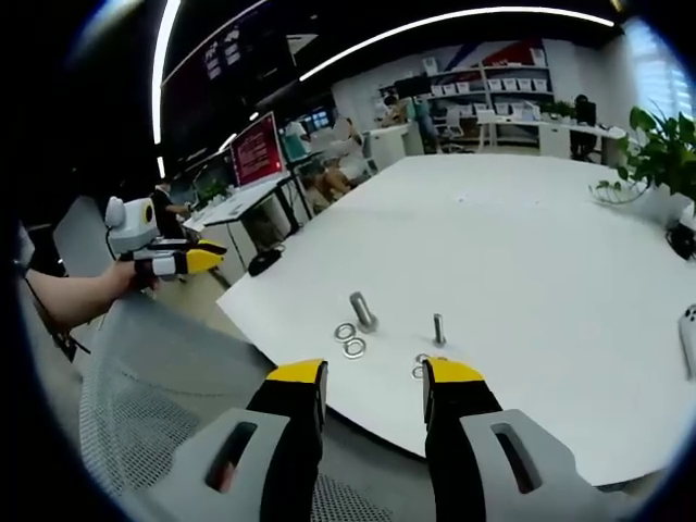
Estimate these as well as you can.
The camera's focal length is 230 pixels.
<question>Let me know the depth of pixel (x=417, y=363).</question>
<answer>~273 millimeters</answer>
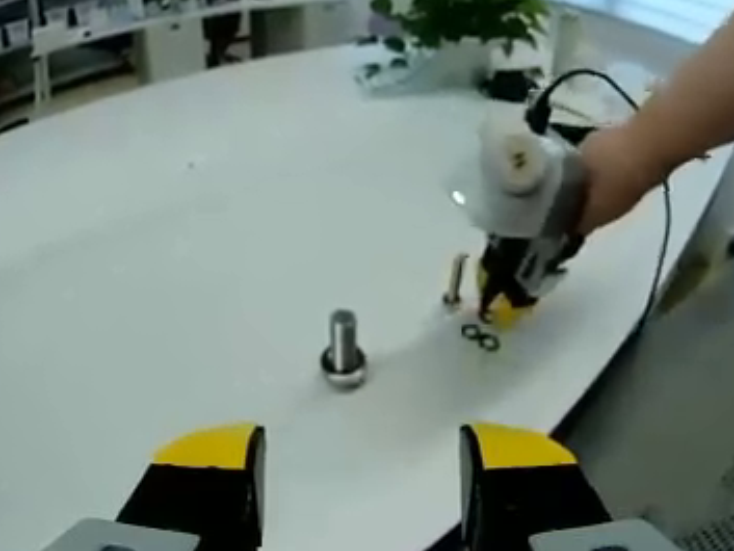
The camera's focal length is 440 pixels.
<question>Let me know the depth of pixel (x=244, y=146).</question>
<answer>~683 millimeters</answer>
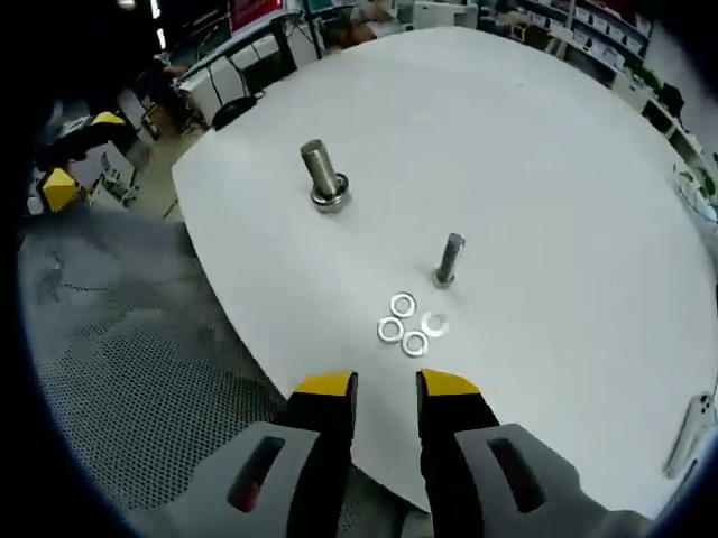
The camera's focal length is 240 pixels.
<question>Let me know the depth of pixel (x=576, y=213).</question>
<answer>~177 millimeters</answer>
